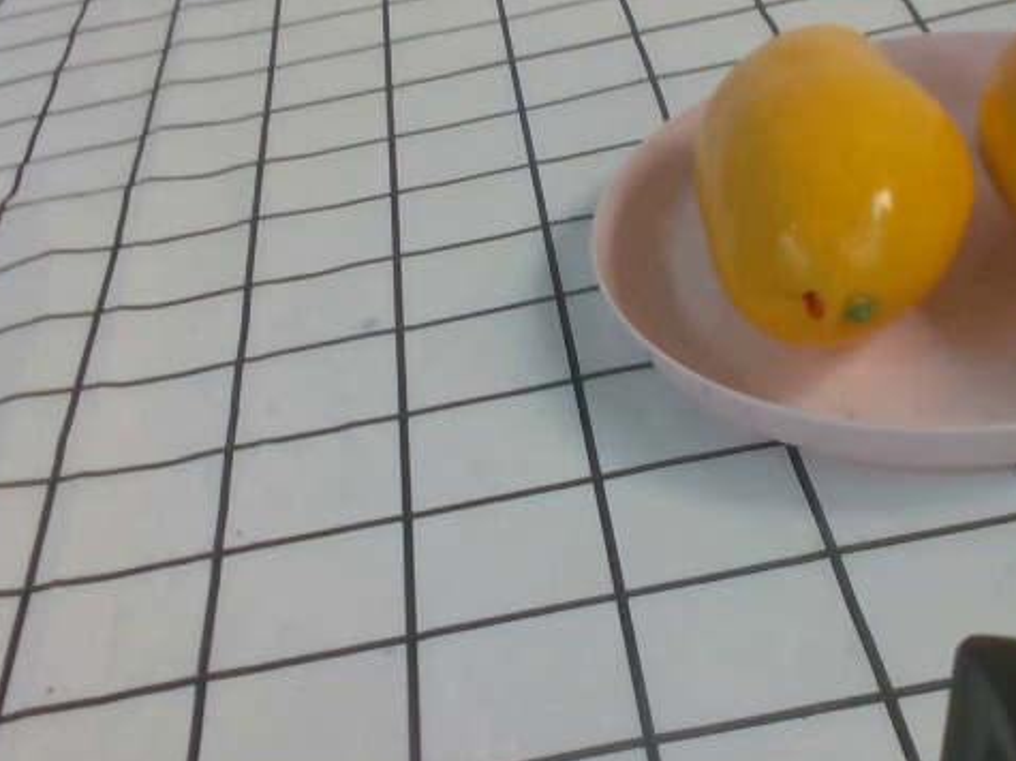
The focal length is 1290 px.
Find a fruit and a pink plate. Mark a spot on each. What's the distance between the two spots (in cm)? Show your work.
Fruit: at (835, 187), depth ≈ 30.1 cm
Pink plate: at (997, 373), depth ≈ 32.7 cm
Offset across the image ≈ 6.2 cm
Depth offset = 32.7 - 30.1 = 2.6 cm
Distance = sqrt(offset across the image^2 + depth offset^2) = sqrt(6.2^2 + 2.6^2) = 6.7 cm
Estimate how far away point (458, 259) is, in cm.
42.4
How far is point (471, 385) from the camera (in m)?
0.372
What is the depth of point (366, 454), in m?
0.360
